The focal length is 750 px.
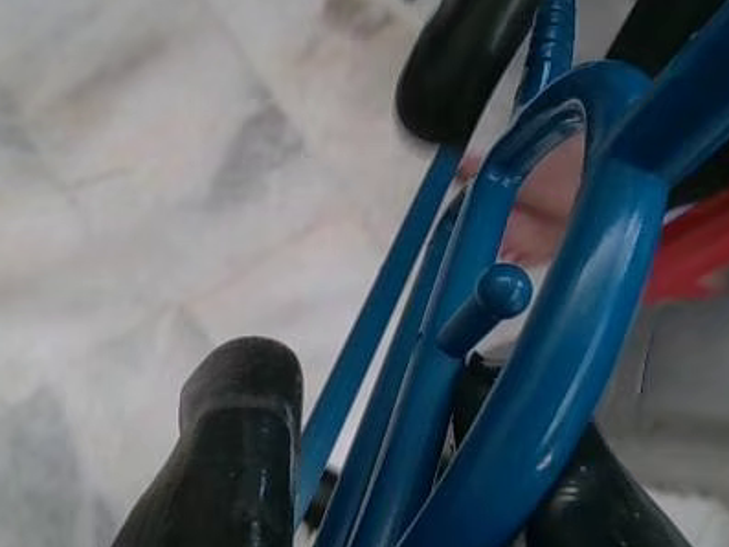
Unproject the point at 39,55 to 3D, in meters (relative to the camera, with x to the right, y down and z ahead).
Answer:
(-0.420, -0.281, 0.937)

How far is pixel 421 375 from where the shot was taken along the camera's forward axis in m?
0.098

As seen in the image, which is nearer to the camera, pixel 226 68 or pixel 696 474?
pixel 696 474

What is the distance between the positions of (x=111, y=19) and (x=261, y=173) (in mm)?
297

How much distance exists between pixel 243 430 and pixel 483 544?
0.081 ft

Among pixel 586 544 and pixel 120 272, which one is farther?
pixel 120 272

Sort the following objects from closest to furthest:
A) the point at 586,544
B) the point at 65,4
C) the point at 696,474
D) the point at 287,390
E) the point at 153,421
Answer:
the point at 586,544 < the point at 287,390 < the point at 696,474 < the point at 153,421 < the point at 65,4

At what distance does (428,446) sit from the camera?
0.295ft

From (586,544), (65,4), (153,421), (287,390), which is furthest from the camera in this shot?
(65,4)

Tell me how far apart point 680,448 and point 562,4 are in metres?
0.212

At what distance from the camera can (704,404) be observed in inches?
11.47

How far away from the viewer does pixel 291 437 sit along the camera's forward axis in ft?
0.250

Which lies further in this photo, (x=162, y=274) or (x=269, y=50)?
(x=269, y=50)

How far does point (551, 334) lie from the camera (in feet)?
0.215

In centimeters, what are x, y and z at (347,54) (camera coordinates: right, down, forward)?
(-2.6, -31.6, 108.6)

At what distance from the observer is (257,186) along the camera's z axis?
96.4 cm

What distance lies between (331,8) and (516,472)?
1125 millimetres

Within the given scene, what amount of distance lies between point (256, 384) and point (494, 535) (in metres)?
0.031

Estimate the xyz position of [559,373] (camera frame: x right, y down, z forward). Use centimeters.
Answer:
(1.6, 0.9, 6.5)

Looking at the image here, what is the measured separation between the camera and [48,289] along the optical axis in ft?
2.740

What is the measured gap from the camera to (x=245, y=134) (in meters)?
0.987

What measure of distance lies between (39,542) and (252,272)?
1.273ft

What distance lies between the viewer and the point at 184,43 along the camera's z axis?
101.0cm
